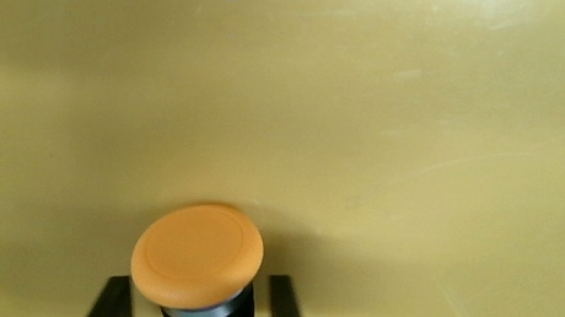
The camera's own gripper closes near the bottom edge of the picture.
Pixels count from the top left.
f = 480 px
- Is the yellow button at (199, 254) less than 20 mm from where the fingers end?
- no
